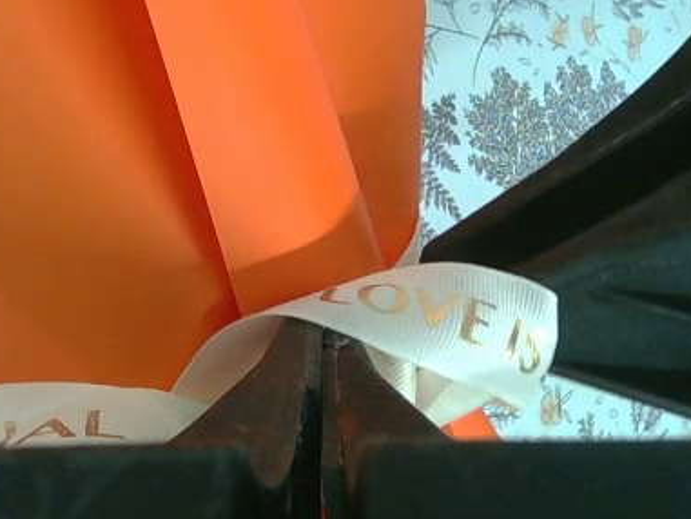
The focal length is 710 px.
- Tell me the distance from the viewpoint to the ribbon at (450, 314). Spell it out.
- Thirteen centimetres
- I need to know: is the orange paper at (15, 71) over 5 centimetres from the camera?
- Yes
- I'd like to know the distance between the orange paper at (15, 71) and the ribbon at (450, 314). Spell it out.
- Nine centimetres
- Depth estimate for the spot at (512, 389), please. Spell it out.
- Fourteen centimetres
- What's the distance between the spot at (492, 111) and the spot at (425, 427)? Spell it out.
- Twenty-five centimetres
